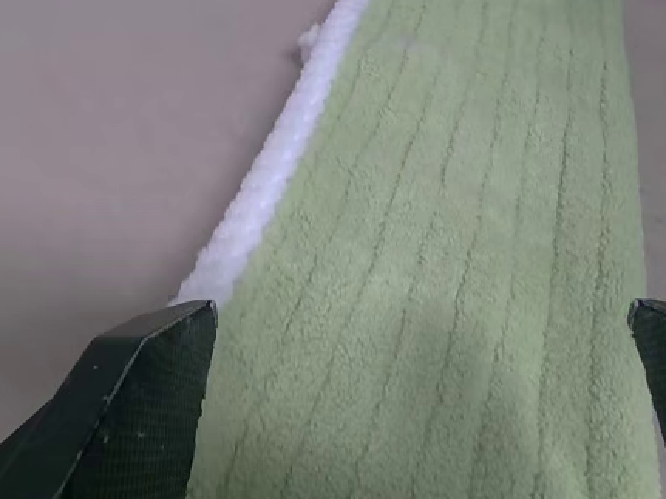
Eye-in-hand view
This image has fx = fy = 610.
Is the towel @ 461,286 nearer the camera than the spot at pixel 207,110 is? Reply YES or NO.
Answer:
YES
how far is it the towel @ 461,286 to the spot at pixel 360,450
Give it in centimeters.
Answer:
It's about 4.8 cm.
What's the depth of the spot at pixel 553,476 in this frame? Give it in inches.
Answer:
4.6 in from the camera.
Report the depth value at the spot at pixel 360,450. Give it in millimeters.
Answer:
Somewhere near 110 mm.
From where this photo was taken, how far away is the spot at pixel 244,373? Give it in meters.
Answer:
Around 0.114 m.
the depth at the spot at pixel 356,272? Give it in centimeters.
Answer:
Depth: 13.5 cm.
